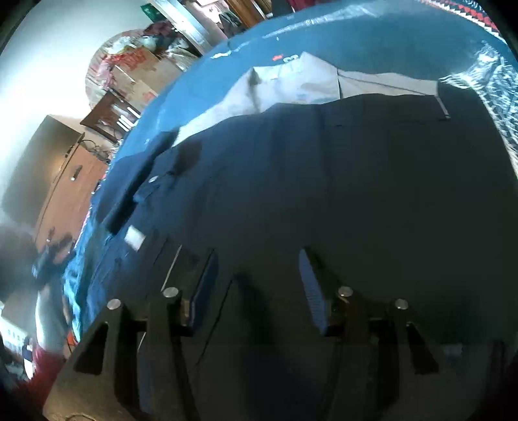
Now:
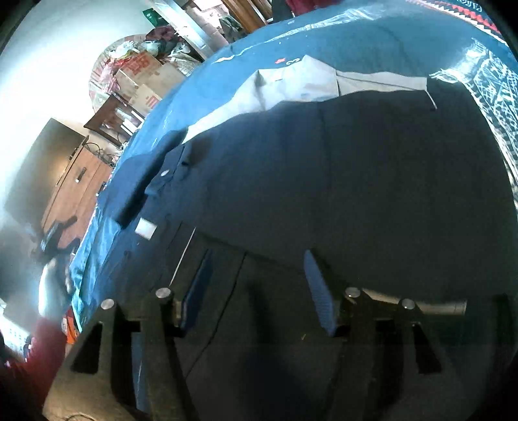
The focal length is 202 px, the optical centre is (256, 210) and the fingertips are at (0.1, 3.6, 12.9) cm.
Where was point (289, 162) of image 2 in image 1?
[285, 168]
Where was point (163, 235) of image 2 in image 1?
[152, 246]
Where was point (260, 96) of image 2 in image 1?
[255, 97]
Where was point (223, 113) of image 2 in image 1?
[215, 114]
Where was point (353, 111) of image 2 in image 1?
[355, 115]
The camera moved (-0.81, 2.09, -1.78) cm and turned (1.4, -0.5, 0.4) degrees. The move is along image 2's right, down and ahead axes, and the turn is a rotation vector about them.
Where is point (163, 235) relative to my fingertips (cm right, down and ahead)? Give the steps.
Same point in image 1: (152, 246)
Lens distortion: too large to triangulate
Depth by eye ≈ 22.1 cm
Right of the camera ≈ -11.0 cm
Down from the camera ≈ 3.0 cm
Offset = (right, down, depth) - fingertips = (-11.0, 3.0, 22.1) - (0.1, 3.6, 12.9) = (-11.1, -0.6, 9.2) cm
If I closed now, would that point be between the fingertips? no
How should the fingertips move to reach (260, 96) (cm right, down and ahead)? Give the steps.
Same point in image 1: (255, 97)
Lens distortion: too large to triangulate
Depth by eye ≈ 26.7 cm
Right of the camera ≈ 0.6 cm
Down from the camera ≈ -16.9 cm
Offset = (right, down, depth) - fingertips = (0.6, -16.9, 26.7) - (0.1, 3.6, 12.9) = (0.5, -20.5, 13.8) cm
If I closed now, would that point be between the fingertips? no
